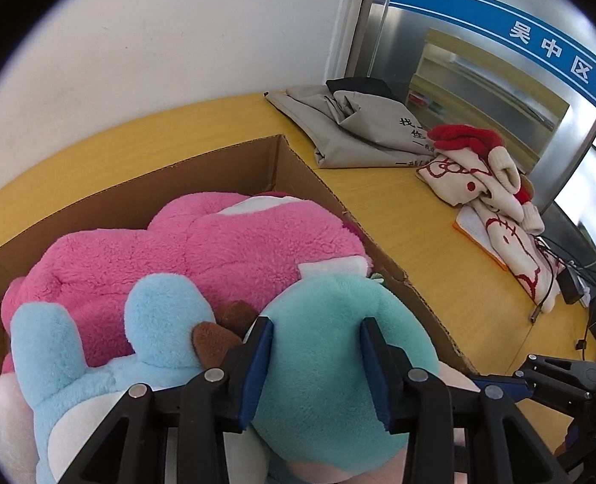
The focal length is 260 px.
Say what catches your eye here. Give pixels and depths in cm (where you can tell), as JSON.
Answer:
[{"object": "plush toy", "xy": [331, 371], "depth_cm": 9.7}, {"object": "light-blue plush", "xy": [110, 375]}, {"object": "folded grey cloth", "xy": [356, 132], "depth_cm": 42.2}, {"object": "cardboard box", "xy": [302, 169], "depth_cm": 26.0}, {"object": "red-and-white patterned cloth", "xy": [484, 188], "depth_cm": 33.0}, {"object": "pink plush", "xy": [228, 252]}]

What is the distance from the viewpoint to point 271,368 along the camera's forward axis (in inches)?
3.91

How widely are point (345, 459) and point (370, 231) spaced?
10.73 inches

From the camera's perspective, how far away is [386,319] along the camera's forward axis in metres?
0.110

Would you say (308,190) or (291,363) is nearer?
(291,363)

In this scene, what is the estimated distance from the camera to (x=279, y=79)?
2.028ft

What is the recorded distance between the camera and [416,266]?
29.6cm

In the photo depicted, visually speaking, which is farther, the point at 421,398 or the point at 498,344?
the point at 498,344

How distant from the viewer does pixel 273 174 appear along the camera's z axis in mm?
309

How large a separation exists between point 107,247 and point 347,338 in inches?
5.91

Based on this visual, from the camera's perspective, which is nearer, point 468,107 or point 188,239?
point 188,239

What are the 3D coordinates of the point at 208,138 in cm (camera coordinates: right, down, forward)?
(-16.5, -19.0, 43.5)

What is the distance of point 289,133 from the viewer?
46.7cm

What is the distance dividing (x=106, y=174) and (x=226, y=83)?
0.377 meters

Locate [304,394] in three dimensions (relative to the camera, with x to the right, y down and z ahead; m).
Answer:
(0.002, 0.062, 0.094)

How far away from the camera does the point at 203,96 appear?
0.554m

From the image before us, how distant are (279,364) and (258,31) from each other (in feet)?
2.256

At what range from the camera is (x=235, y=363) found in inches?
3.18
